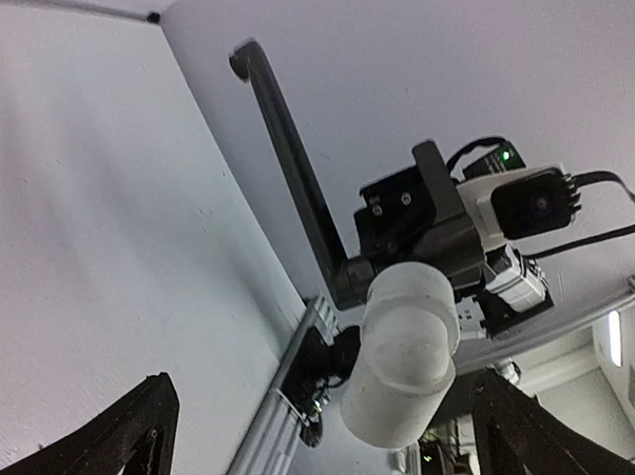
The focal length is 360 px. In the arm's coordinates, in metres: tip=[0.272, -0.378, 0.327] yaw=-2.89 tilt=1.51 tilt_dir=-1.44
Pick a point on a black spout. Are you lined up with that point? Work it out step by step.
Black spout: at (297, 175)
Going straight down, the gripper lands at: (6, 429)
Offset right in the image ≈ -0.011 m (measured in the arm's xy plane; from this camera angle, the point appears right of the landing spot)
Offset up in the image ≈ 0.135 m
Image right, in the arm's axes = (cos(yaw), sin(yaw)) = (cos(-2.89), sin(-2.89)) = (-0.969, -0.249)
Image up, in the arm's axes = (-sin(yaw), cos(yaw)) = (0.249, -0.969)
Move = offset right · image right + offset up · image up = -0.011 · (-0.969, -0.249) + 0.135 · (0.249, -0.969) = (0.044, -0.128) m
New position = tip + move = (0.272, -0.378) + (0.044, -0.128) = (0.316, -0.506) m
Distance to move = √(0.044² + (-0.128)²) = 0.135 m
Lined up (within 0.02 m)? 0.135 ≥ 0.02, so no
